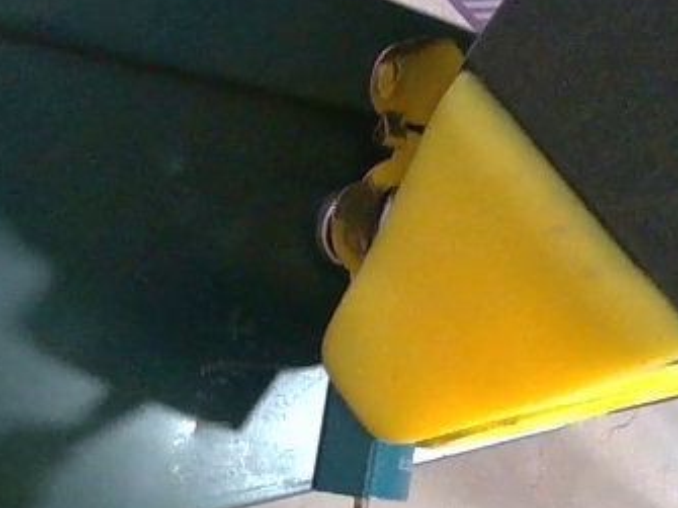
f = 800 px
Along the viewing direction, how far away is the surface at column 551, row 9, in centimeters?
7.4 cm
Does the camera see the surface at column 379, row 454 from a shorter distance than the surface at column 535, row 179? Answer yes or no.
no
Say how far the surface at column 428, row 264 is from the surface at column 448, row 132. In centimeters, please.
1.3 cm
